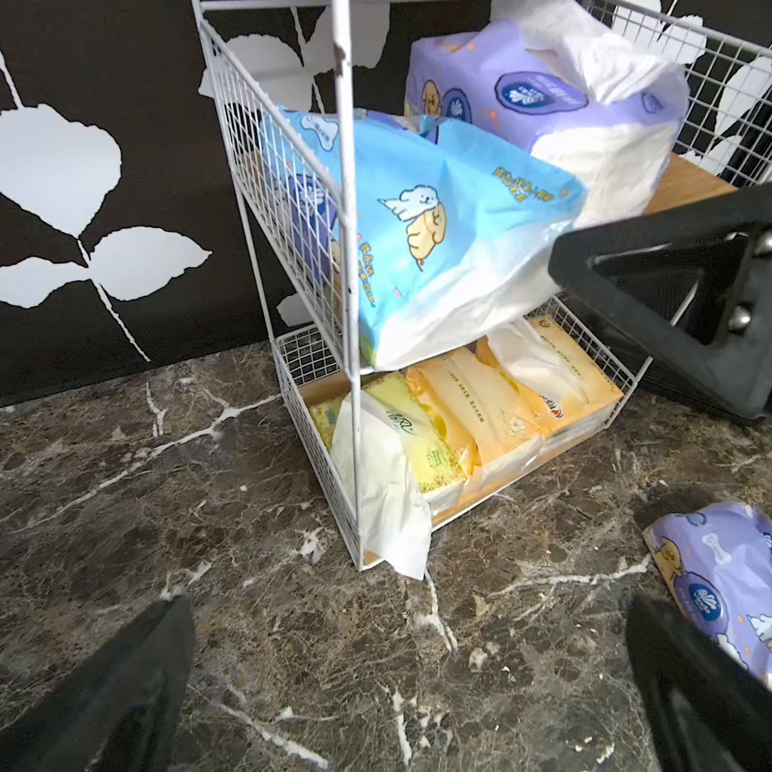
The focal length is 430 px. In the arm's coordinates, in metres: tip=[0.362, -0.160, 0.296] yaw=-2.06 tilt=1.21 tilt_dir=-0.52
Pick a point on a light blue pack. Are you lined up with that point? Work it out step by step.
Light blue pack: pixel (433, 220)
Where the gripper would land if lowered straight down: (385, 740)
Gap right in the image ≈ 0.006 m
Gap up in the image ≈ 0.135 m
Image right, in the arm's axes = (cos(yaw), sin(yaw)) = (cos(-2.06), sin(-2.06)) = (-0.470, -0.883)
Image up, in the arm's axes = (-sin(yaw), cos(yaw)) = (0.883, -0.470)
Move = gap right × image right + gap up × image up = 0.006 × (-0.470, -0.883) + 0.135 × (0.883, -0.470) = (0.116, -0.069) m
Target = tip + move = (0.362, -0.160) + (0.116, -0.069) = (0.478, -0.229) m
Distance to move = √(0.116² + (-0.069)²) = 0.135 m
Lined up (within 0.02 m)? 0.135 ≥ 0.02, so no
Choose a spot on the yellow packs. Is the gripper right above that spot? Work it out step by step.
Yellow packs: pixel (433, 446)
Where the gripper would land if lowered straight down: (385, 740)
Gap right in the image ≈ 0.030 m
Gap up in the image ≈ 0.173 m
Image right, in the arm's axes = (cos(yaw), sin(yaw)) = (cos(-2.06), sin(-2.06)) = (-0.470, -0.883)
Image up, in the arm's axes = (-sin(yaw), cos(yaw)) = (0.883, -0.470)
Move = gap right × image right + gap up × image up = 0.030 × (-0.470, -0.883) + 0.173 × (0.883, -0.470) = (0.139, -0.108) m
Target = tip + move = (0.362, -0.160) + (0.139, -0.108) = (0.501, -0.268) m
Distance to move = √(0.139² + (-0.108)²) = 0.176 m
Lined up (within 0.02 m)? 0.176 ≥ 0.02, so no
